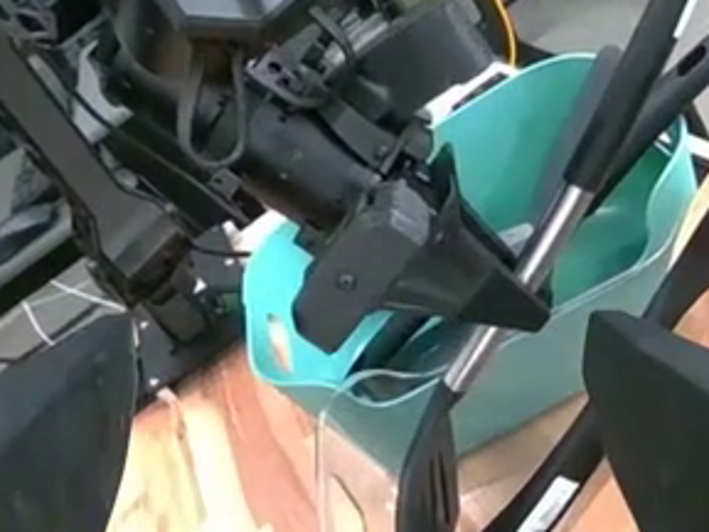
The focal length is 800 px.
nearer item, the spot at pixel (x=316, y=84) vs the spot at pixel (x=540, y=503) = The spot at pixel (x=316, y=84)
distance the spot at pixel (x=232, y=474) to the spot at pixel (x=683, y=410) = 547 mm
the spot at pixel (x=232, y=474) depth = 602 mm
the spot at pixel (x=633, y=447) distance from lens = 98 mm
camera distance difference the spot at pixel (x=624, y=222) vs the spot at pixel (x=350, y=220) = 214 mm
range to the spot at pixel (x=683, y=410) = 88 mm
the spot at pixel (x=633, y=447) ↔ the spot at pixel (x=540, y=503) distance = 299 mm
